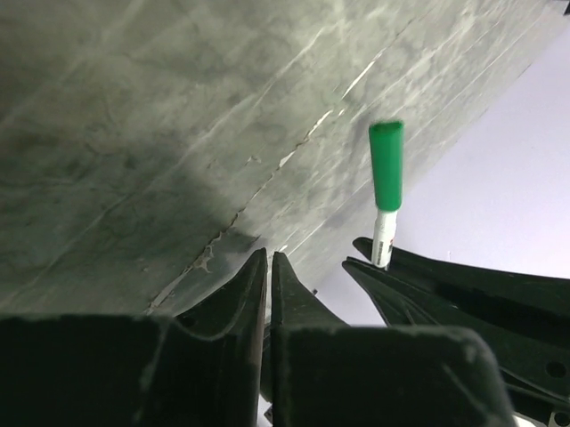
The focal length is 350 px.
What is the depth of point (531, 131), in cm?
64.8
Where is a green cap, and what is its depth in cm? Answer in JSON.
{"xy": [386, 135], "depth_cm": 11.6}
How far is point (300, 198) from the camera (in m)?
0.146
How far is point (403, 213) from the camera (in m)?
0.701
